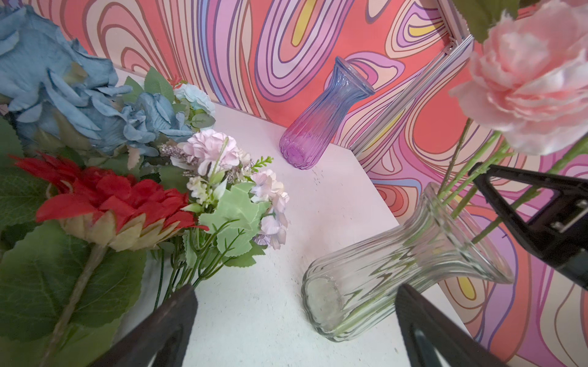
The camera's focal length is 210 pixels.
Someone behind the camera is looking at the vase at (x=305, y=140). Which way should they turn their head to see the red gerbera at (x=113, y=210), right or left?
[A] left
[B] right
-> A
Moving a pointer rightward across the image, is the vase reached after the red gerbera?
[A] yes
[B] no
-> A
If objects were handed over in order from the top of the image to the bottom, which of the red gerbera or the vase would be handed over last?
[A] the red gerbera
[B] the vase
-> A
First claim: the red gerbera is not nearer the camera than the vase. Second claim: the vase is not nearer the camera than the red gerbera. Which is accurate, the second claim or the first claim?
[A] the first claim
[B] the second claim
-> B
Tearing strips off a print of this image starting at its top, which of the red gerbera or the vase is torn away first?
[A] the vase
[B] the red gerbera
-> A
